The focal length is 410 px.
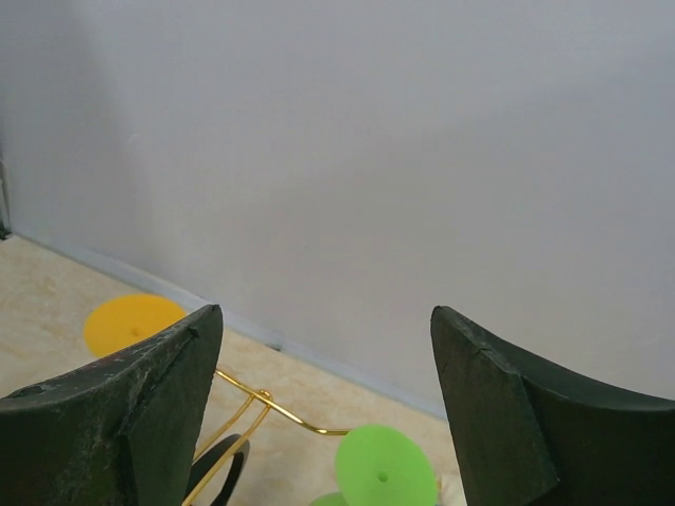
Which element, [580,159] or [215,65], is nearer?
[580,159]

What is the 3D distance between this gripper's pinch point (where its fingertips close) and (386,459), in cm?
19.9

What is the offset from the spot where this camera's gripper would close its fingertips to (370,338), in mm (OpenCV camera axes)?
(56, 110, 505)

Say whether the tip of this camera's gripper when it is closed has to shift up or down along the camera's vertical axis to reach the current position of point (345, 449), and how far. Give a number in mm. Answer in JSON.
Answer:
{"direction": "down", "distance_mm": 118}

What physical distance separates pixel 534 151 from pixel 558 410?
1.482 feet

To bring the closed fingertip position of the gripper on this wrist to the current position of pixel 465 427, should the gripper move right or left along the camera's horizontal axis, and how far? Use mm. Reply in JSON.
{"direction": "right", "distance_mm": 39}

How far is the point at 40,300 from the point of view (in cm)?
62.0

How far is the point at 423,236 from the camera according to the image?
0.545 meters

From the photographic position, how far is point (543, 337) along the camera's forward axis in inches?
22.36

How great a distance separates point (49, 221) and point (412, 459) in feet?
2.415

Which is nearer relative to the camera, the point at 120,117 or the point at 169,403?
the point at 169,403

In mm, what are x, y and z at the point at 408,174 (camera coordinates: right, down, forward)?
(88, -101, 509)

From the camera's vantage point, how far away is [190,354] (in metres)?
0.116

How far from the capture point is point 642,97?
403 mm

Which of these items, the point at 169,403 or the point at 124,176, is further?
the point at 124,176

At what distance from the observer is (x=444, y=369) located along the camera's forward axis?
13.3cm

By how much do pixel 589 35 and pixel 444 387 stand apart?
0.417 m

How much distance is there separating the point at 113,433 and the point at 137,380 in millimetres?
12

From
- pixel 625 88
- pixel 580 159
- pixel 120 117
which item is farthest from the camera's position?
pixel 120 117

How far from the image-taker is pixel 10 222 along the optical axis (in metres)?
0.739

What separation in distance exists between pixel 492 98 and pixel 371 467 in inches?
14.96

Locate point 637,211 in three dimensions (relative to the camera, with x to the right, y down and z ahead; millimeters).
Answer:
(334, -50, 455)

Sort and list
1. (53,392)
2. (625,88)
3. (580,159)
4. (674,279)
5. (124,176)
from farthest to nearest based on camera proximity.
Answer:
(124,176)
(674,279)
(580,159)
(625,88)
(53,392)

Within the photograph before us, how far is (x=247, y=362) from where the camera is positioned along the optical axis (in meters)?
0.643

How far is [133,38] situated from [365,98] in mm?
310

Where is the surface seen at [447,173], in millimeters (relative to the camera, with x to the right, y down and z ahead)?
(132, -99, 494)

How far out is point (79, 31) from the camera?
534 mm
